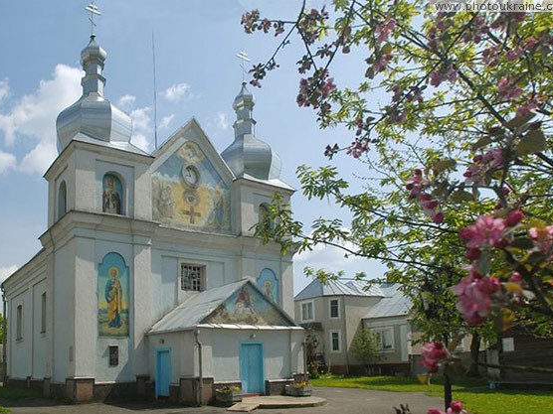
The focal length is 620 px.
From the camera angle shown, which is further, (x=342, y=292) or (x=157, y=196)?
(x=342, y=292)

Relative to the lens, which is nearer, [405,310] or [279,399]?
[279,399]

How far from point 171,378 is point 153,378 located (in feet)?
4.45

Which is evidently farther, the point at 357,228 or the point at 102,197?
the point at 102,197

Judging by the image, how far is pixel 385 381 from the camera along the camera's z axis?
110 ft

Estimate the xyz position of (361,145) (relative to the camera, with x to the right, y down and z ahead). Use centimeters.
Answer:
(82, -59, 595)

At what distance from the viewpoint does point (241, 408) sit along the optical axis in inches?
754

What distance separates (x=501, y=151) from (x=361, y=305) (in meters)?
42.1

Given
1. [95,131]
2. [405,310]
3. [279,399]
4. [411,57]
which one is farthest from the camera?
[405,310]

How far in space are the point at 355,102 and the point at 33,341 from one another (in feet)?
85.2

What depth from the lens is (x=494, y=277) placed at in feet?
8.15

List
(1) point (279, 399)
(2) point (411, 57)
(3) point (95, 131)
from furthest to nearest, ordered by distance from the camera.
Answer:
(3) point (95, 131) > (1) point (279, 399) > (2) point (411, 57)

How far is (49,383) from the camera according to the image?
2349 cm

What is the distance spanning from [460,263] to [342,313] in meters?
38.1

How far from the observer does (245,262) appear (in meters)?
27.7

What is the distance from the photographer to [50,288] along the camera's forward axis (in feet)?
81.8

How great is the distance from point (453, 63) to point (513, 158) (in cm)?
188

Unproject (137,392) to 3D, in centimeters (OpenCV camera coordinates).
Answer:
(-508, 681, 2271)

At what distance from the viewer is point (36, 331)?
28310 mm

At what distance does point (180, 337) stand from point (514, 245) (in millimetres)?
20292

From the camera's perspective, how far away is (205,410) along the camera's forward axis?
1911 centimetres

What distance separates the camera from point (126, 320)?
23.4 meters

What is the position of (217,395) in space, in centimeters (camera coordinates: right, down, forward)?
(-196, 626, 2054)
